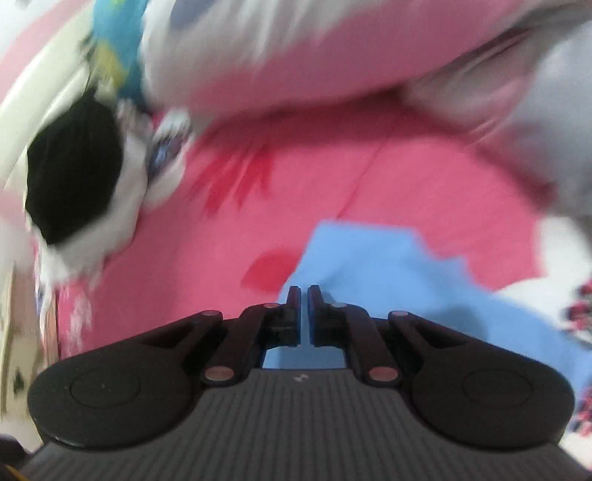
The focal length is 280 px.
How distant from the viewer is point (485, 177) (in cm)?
18.5

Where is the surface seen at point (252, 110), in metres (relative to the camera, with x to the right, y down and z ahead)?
(-0.051, -0.151, 0.294)

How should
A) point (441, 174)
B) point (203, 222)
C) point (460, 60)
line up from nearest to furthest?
1. point (460, 60)
2. point (441, 174)
3. point (203, 222)

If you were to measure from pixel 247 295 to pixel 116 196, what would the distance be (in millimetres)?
307

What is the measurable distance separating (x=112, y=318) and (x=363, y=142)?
15.52 inches

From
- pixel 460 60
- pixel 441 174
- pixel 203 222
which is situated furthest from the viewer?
pixel 203 222

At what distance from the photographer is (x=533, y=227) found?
0.506 ft

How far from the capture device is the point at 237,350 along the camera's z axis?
68 mm

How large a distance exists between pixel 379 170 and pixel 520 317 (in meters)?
0.172

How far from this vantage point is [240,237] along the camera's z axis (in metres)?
0.281

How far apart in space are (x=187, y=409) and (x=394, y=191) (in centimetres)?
21.9

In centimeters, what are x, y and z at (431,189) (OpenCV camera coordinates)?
(11.2, -4.1, 20.7)

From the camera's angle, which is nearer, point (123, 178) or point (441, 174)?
point (441, 174)

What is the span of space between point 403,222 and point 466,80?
122 mm

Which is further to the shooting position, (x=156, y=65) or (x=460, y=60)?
(x=156, y=65)

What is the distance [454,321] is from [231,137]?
34.6cm

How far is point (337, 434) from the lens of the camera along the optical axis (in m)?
0.040

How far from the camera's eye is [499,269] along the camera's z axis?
0.525 feet

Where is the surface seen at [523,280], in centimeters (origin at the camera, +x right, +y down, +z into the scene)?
(16.2, 3.1, 14.8)

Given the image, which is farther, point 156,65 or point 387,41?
point 156,65

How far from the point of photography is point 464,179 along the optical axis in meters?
0.195

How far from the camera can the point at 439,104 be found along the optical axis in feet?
0.571

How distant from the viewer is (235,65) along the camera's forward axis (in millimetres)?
195
